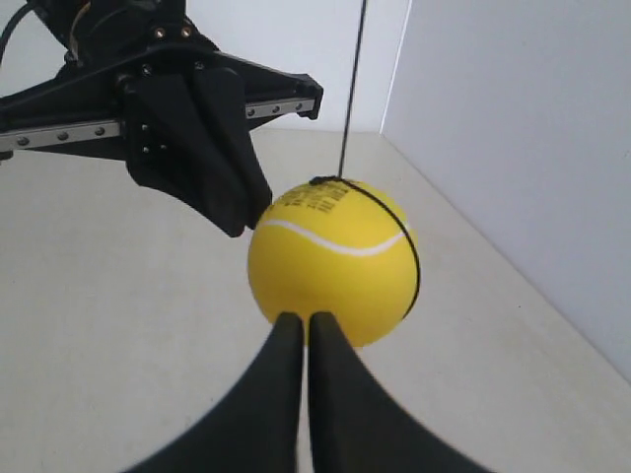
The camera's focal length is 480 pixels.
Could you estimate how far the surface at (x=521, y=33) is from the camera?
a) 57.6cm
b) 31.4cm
a
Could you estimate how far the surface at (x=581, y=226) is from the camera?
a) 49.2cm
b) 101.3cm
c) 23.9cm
a
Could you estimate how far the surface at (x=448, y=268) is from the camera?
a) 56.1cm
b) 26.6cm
a
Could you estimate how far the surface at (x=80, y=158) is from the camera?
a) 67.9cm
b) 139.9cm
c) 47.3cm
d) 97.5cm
a
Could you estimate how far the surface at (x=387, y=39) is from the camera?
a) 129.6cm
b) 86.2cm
b
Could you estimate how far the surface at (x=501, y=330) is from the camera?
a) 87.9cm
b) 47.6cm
b
